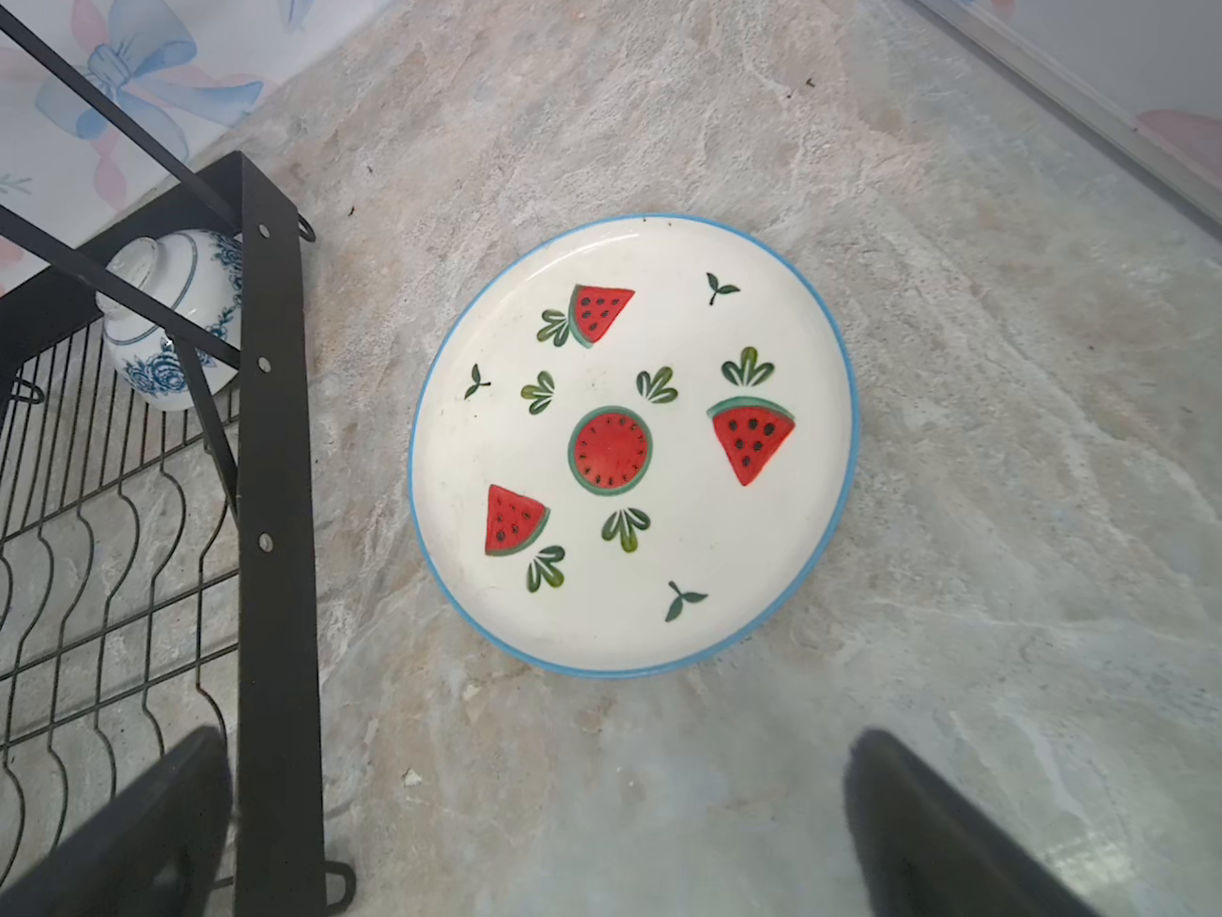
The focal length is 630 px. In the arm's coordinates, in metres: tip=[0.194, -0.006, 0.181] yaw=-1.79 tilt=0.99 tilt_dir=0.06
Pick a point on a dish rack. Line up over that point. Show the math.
Dish rack: pixel (33, 663)
Spot straight below the gripper: (712, 749)
Error right in the picture ~ -0.410 m
Error up in the picture ~ 0.046 m
Picture right, in the arm's axes = (cos(yaw), sin(yaw)) = (cos(-1.79), sin(-1.79)) = (-0.217, -0.976)
Picture up, in the arm's axes = (-sin(yaw), cos(yaw)) = (0.976, -0.217)
Move = error right * picture right + error up * picture up = -0.410 * (-0.217, -0.976) + 0.046 * (0.976, -0.217) = (0.134, 0.390) m
New position = tip + move = (0.194, -0.006) + (0.134, 0.390) = (0.328, 0.384) m
Length of the move = sqrt(0.134**2 + 0.390**2) = 0.412 m
Lined up already (within 0.02 m)? 0.412 >= 0.02, so no
